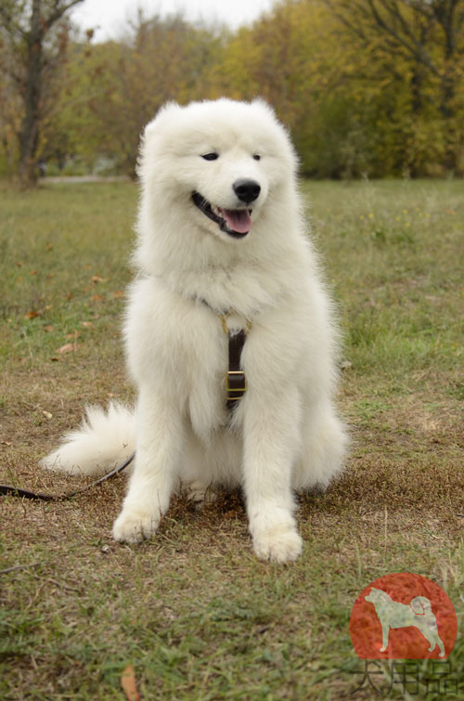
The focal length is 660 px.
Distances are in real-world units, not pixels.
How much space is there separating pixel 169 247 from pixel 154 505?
1.01 metres

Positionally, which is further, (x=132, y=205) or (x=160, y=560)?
(x=132, y=205)

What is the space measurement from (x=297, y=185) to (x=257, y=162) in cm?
34

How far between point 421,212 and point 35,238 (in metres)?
5.46

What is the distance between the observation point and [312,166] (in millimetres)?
28172

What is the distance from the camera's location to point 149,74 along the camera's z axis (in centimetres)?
2512

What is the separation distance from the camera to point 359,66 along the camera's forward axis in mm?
26359

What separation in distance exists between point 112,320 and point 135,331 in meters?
3.37

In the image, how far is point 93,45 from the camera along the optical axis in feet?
98.0

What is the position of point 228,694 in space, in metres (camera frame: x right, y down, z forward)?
(-0.01, 0.91, 1.73)

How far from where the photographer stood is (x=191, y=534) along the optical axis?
2561 millimetres

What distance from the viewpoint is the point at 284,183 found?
2590 mm

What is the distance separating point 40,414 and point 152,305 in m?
1.89

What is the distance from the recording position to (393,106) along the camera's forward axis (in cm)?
2850

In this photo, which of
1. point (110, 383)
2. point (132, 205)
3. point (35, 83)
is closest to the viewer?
point (110, 383)

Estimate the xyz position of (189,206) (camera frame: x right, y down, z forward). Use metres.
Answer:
(-0.16, -0.55, 2.53)

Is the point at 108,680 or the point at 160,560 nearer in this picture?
the point at 108,680

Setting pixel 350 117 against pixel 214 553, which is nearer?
pixel 214 553

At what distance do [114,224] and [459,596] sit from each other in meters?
9.87

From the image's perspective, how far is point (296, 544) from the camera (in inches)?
94.0

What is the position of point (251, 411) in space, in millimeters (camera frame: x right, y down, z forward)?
(73, 234, 2500)

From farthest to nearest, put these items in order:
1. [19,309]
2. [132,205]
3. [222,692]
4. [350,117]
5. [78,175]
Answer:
[78,175], [350,117], [132,205], [19,309], [222,692]

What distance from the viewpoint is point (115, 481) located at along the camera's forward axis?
10.1 ft
